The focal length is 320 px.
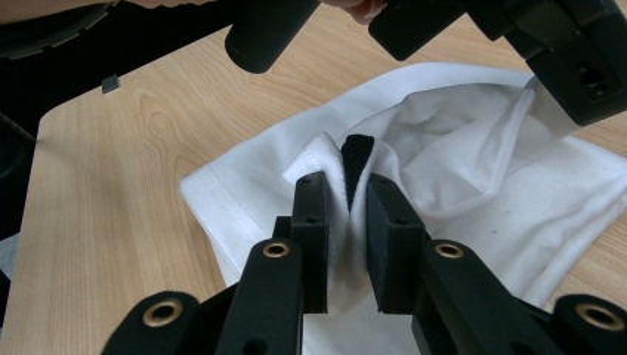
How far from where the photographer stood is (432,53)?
27.5 cm

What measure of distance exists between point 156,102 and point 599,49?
356 mm

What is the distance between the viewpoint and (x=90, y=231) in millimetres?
221

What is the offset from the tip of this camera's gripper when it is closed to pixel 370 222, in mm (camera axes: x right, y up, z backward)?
(8, -4, 21)

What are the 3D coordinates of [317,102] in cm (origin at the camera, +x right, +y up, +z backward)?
(0.4, 6.2, -26.4)

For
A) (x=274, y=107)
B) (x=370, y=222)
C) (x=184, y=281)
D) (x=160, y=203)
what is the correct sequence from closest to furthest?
(x=370, y=222)
(x=184, y=281)
(x=160, y=203)
(x=274, y=107)

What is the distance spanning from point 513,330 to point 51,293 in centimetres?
23.9

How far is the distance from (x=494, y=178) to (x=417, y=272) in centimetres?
6.3

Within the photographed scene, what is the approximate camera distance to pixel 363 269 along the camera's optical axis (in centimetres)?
9.2

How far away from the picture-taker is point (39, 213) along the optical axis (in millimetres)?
251

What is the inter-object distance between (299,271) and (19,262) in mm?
251

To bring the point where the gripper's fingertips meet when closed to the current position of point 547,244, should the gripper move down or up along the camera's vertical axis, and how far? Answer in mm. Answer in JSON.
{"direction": "down", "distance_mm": 20}

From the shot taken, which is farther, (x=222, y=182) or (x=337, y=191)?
(x=222, y=182)

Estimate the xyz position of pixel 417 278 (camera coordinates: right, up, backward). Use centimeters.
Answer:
(2.5, -2.3, -7.5)

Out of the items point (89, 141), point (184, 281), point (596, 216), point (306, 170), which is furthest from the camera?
point (89, 141)

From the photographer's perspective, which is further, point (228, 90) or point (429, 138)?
point (228, 90)

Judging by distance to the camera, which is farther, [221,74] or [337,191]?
[221,74]

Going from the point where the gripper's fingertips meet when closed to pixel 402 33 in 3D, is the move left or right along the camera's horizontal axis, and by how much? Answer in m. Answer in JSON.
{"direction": "right", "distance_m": 0.021}

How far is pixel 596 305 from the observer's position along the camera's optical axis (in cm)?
5.4

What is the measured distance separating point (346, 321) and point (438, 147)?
75 millimetres

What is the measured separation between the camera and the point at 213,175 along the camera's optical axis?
0.183m

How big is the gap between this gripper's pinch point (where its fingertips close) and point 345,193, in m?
0.012

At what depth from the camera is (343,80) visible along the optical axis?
27.9 centimetres

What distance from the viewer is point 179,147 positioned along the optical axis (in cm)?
26.8

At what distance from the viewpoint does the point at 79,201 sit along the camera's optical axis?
24.8 centimetres

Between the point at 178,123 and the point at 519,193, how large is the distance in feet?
0.895

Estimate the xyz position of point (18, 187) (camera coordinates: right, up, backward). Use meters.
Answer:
(-0.290, -0.009, -0.315)
